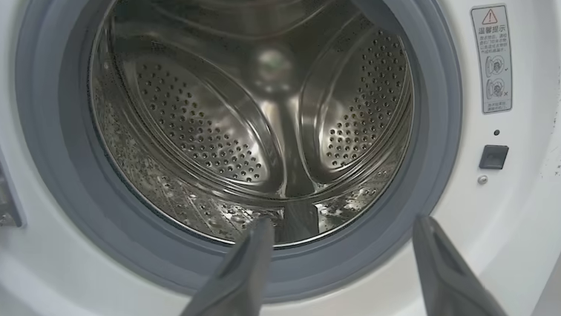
Input: Need depth of the spot at pixel (72, 146) from the camera. Answer in centimeters.
Output: 29.1 centimeters
Input: Looking from the camera, how much further away is the spot at pixel (172, 237) than the spot at pixel (521, 11)? Answer in centimeters.
Output: 13.4 centimeters
Input: How far are the spot at pixel (539, 5) and the spot at pixel (521, 11) from each other? Answer in centimeters.
Output: 1.2 centimeters
Input: Say which is nearer to the lens: the spot at pixel (423, 57) or the spot at pixel (243, 131).
Output: the spot at pixel (423, 57)
Input: From where the camera stands, is the spot at pixel (73, 178) or the spot at pixel (539, 5) closer?
Output: the spot at pixel (539, 5)
Input: I want to know how far the spot at pixel (423, 57) is from the spot at pixel (72, 146). Answer in centimeters.
Output: 26.3 centimeters
Input: The spot at pixel (172, 237) and the spot at pixel (243, 131): distance? Answer in centimeters.
Output: 31.0 centimeters
